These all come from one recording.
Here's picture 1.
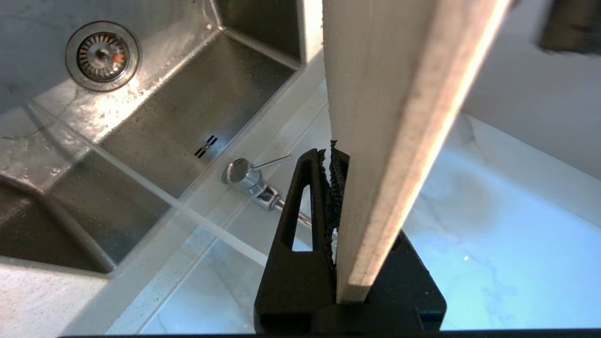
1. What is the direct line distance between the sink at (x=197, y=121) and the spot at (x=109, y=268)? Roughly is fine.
~0.27 meters
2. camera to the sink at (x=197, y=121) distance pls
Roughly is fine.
~0.55 meters
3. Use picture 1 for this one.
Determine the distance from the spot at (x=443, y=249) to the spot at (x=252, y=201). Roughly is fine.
~0.36 meters
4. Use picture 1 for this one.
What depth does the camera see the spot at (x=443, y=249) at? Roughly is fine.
~0.56 meters
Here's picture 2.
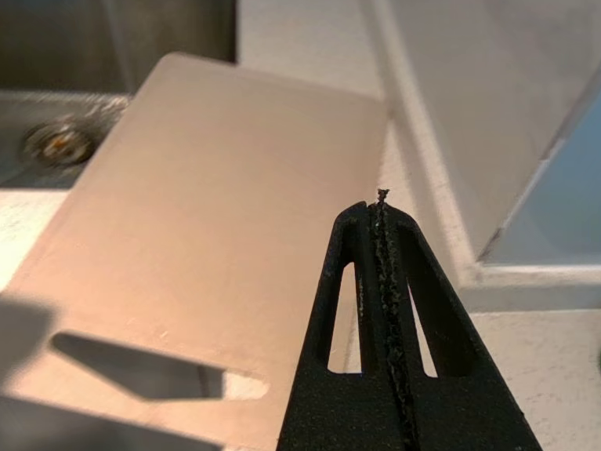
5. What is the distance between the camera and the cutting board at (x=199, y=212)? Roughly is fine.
~0.42 meters
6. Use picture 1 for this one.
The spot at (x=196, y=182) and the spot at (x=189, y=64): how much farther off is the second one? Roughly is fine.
~0.08 meters
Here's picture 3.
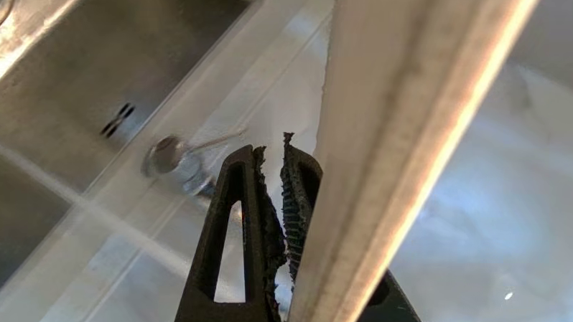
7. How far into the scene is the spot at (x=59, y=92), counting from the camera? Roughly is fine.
~0.53 meters
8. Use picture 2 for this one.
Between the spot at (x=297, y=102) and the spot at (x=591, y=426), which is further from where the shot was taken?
the spot at (x=297, y=102)
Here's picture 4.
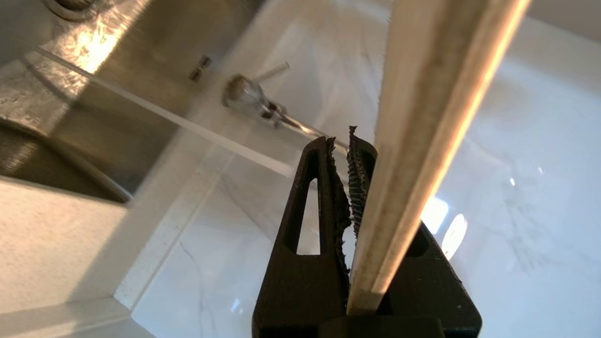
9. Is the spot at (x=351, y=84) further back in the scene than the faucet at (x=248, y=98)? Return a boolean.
true
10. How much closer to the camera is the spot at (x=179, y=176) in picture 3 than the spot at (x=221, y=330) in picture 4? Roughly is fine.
0.08 meters
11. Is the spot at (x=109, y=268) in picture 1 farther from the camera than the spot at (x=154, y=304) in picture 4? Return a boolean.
false
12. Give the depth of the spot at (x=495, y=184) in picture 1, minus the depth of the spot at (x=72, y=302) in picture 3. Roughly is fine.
0.08 meters
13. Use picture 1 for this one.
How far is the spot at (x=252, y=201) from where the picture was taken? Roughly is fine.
~0.54 meters
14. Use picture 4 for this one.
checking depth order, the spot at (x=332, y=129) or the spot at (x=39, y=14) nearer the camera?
the spot at (x=39, y=14)
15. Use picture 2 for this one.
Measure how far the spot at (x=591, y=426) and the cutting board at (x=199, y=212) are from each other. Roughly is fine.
~0.34 meters
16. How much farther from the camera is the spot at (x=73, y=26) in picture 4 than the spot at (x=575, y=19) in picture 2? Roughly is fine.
0.26 meters
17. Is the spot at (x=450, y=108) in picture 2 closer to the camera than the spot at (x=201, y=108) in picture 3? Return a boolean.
true
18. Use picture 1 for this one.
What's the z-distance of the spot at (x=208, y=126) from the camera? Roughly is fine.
~0.55 meters
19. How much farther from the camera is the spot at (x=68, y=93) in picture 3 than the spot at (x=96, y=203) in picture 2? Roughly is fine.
0.11 meters
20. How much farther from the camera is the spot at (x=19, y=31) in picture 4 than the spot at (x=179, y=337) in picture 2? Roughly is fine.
0.12 meters
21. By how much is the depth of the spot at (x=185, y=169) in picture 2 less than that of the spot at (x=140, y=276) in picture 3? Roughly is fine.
0.10 meters
